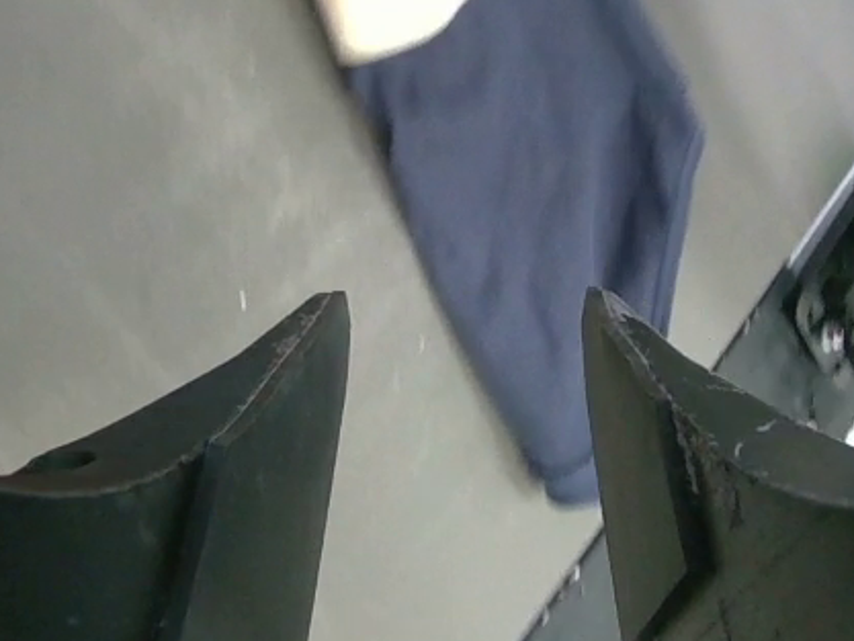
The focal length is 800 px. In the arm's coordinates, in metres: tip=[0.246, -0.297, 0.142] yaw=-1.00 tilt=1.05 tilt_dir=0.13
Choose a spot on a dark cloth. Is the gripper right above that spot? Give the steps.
Dark cloth: pixel (539, 127)
Where the gripper would land: (219, 280)
Offset right in the image ≈ 0.135 m
Offset up in the image ≈ 0.060 m
Image right, in the arm's axes = (cos(yaw), sin(yaw)) = (cos(-1.00), sin(-1.00)) = (0.540, -0.841)
Image up, in the arm's axes = (-sin(yaw), cos(yaw)) = (0.841, 0.540)
Move = offset right × image right + offset up × image up = 0.135 × (0.540, -0.841) + 0.060 × (0.841, 0.540) = (0.123, -0.081) m
Goal = tip + move = (0.246, -0.297) + (0.123, -0.081) = (0.369, -0.378) m
Length of the move = √(0.123² + (-0.081)²) = 0.147 m
Lined up (within 0.02 m)? 0.147 ≥ 0.02, so no
